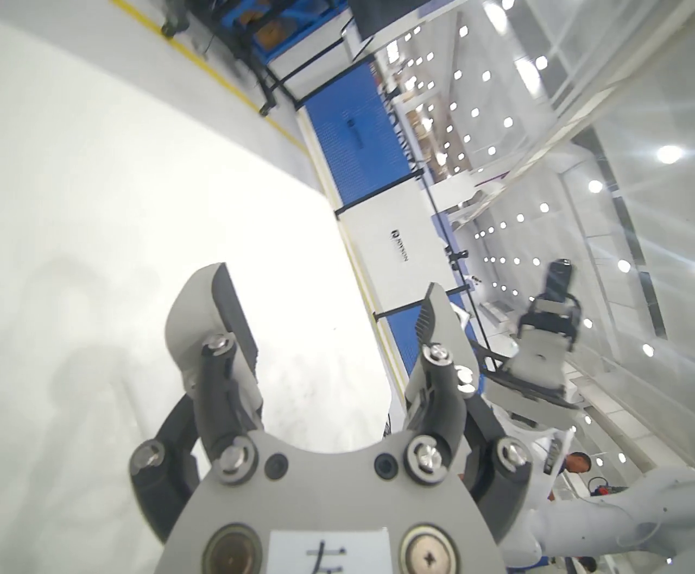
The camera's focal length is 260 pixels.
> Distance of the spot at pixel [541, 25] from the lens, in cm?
The camera is 307.3 centimetres from the spot at pixel [541, 25].
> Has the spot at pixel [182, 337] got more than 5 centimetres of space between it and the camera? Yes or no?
Yes.
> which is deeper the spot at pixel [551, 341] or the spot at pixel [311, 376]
The spot at pixel [311, 376], it's more distant.
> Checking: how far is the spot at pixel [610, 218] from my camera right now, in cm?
Depth: 374.4 centimetres.
